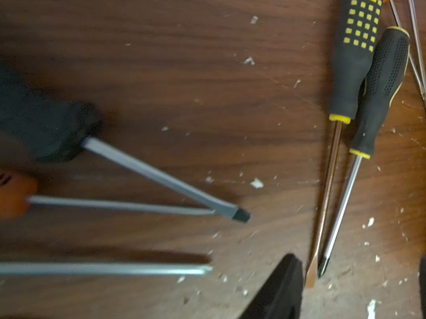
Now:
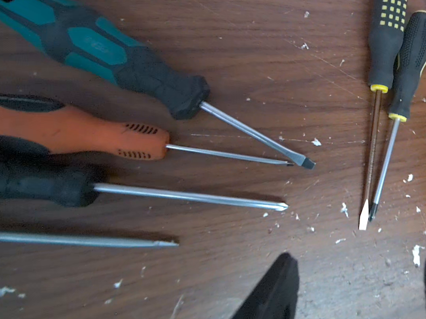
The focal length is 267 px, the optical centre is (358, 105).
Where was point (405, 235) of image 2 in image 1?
[360, 290]
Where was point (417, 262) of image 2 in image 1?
[371, 318]
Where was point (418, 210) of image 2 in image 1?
[377, 259]
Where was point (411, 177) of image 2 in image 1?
[371, 221]
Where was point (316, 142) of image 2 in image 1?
[256, 184]
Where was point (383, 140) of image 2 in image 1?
[342, 179]
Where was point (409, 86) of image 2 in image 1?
[375, 118]
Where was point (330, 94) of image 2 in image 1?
[279, 122]
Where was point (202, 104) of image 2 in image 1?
[87, 142]
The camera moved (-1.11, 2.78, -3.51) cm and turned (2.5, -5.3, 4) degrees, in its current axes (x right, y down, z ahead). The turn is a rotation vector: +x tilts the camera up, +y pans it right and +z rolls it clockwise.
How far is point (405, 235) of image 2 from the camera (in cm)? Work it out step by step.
Match in image 1: (360, 290)
Lens distortion: small, but non-square pixels can throw off triangulation
Estimated depth ≈ 20.8 cm
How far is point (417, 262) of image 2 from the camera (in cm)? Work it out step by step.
Match in image 1: (371, 318)
Lens distortion: small, but non-square pixels can throw off triangulation
Estimated depth ≈ 20.8 cm
